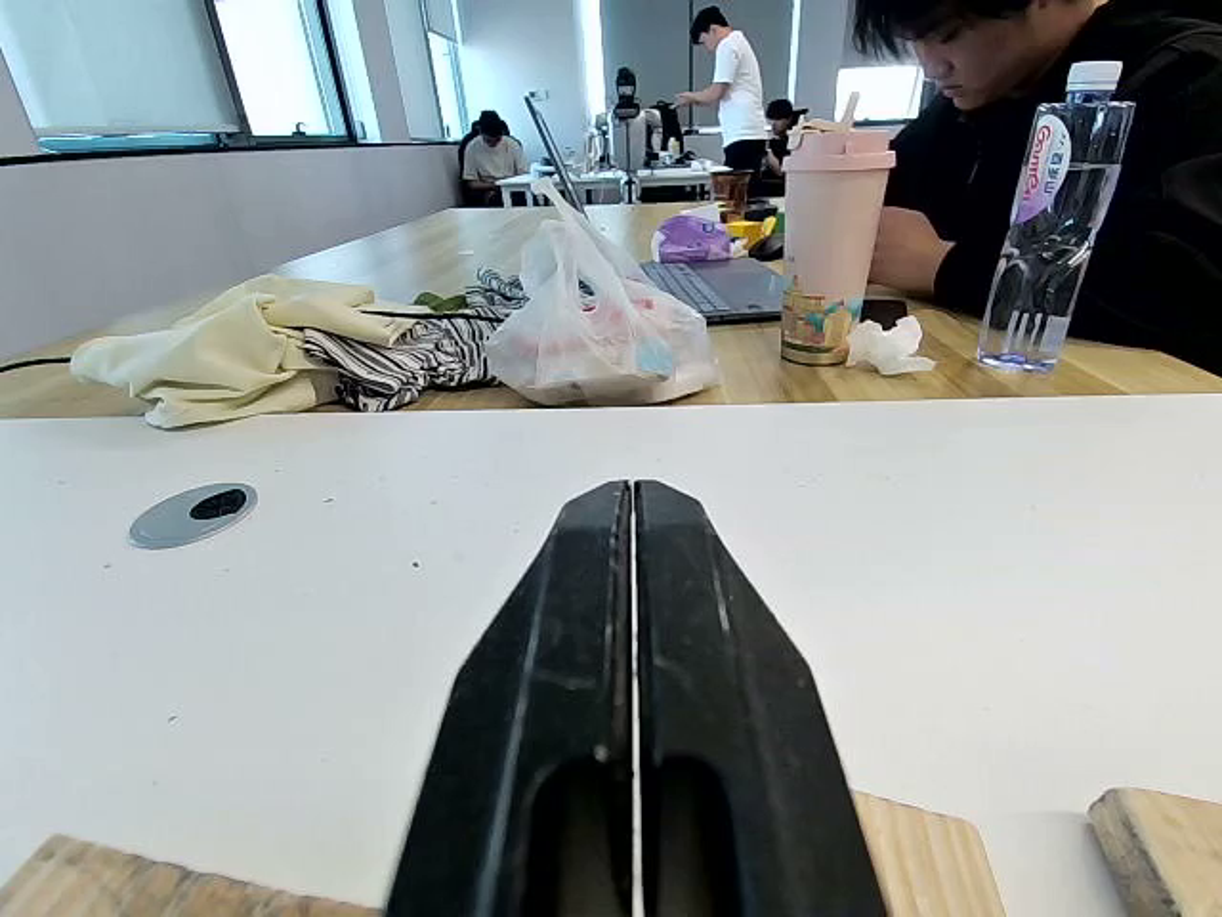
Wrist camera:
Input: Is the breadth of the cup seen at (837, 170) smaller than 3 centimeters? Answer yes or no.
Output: No.
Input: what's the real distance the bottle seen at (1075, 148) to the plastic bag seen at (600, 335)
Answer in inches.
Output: Roughly 14 inches in a straight line.
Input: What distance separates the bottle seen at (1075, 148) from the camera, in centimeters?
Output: Roughly 41 centimeters from the viewpoint.
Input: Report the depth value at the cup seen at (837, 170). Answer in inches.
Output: It's roughly 18 inches from the lens.
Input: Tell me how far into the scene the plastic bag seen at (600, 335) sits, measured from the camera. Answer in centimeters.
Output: 45 centimeters or so.
